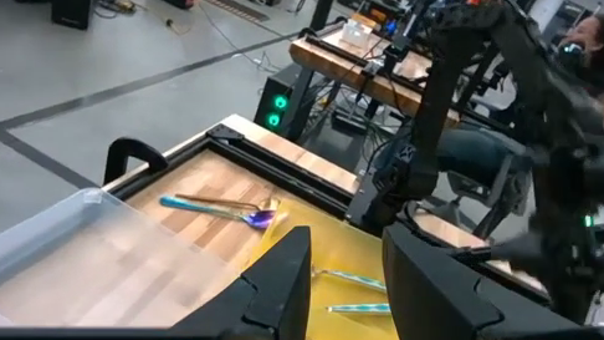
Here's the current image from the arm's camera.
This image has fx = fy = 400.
[INFO] camera depth of point [143, 108]: 254 centimeters
[INFO] point [475, 80] distance to camera: 177 centimeters
[INFO] range to point [96, 248]: 52 centimeters
